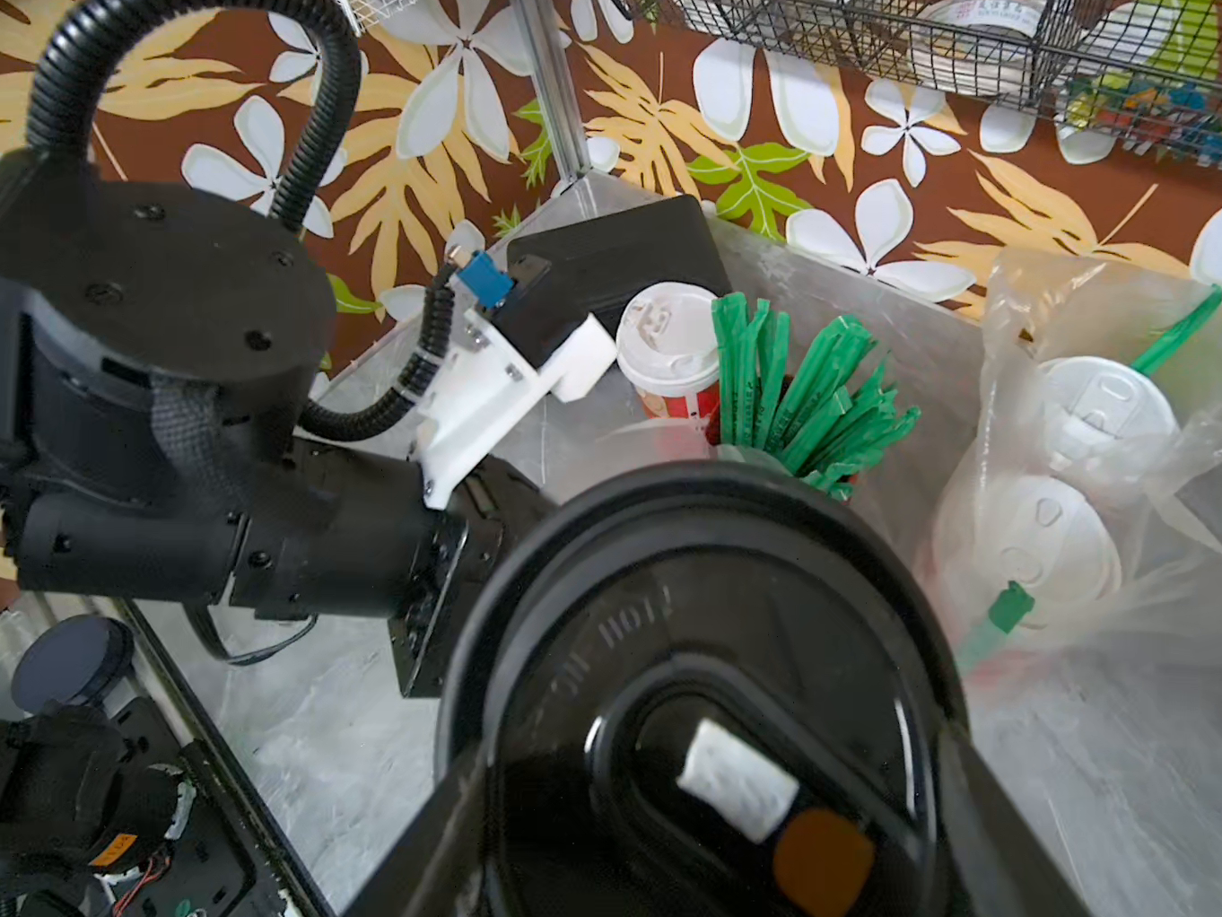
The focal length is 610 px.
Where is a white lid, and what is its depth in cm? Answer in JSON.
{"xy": [666, 334], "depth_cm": 43.0}
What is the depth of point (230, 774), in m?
0.479
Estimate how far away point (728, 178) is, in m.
0.758
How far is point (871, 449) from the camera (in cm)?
36.2
